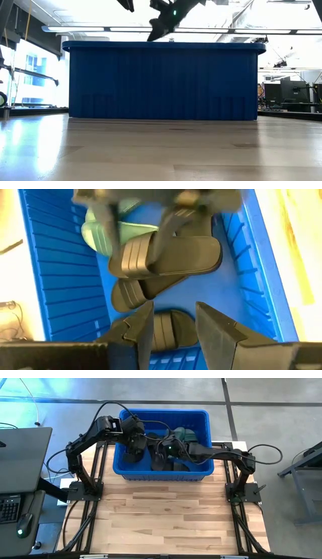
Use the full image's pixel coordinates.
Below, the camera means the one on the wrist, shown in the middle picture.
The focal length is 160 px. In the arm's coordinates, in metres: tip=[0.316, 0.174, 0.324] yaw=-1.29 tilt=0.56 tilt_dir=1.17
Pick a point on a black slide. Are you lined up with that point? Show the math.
Black slide: pixel (166, 329)
Going straight down, the gripper lands at: (224, 287)
Error right in the image ≈ -0.129 m
Error up in the image ≈ -0.105 m
Image right, in the arm's axes = (cos(yaw), sin(yaw)) = (cos(-1.29), sin(-1.29)) = (0.277, -0.961)
Image up, in the arm's axes = (-sin(yaw), cos(yaw)) = (0.961, 0.277)
Move = error right × image right + error up × image up = -0.129 × (0.277, -0.961) + (-0.105) × (0.961, 0.277) = (-0.137, 0.095) m
New position = tip + move = (0.316, 0.174) + (-0.137, 0.095) = (0.179, 0.269) m
Distance to move = √((-0.137)² + 0.095²) = 0.167 m
Lined up (within 0.02 m)? 0.167 ≥ 0.02, so no
